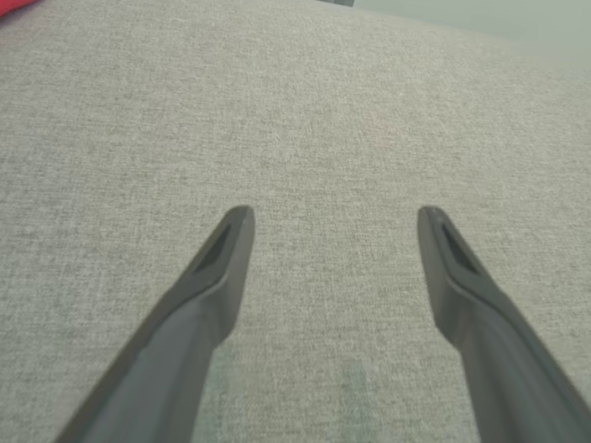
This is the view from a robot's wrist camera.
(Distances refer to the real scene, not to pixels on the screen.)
What's the as-the-crow-flies distance from point 415,289 to point 289,127?
Answer: 0.10m.
What distance is point 501,91 from the camera at?
Answer: 0.29m.
What's the distance to point 415,289 from the camera position?
Answer: 0.17m.
What is the distance between the camera and point 70,266?
Answer: 0.15m.
